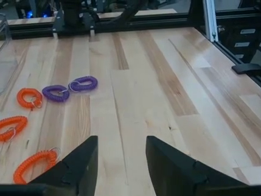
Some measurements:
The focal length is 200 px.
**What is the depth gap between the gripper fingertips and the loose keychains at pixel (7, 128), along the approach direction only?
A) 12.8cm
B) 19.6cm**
B

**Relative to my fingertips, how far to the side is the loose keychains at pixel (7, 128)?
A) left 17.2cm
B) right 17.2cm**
A

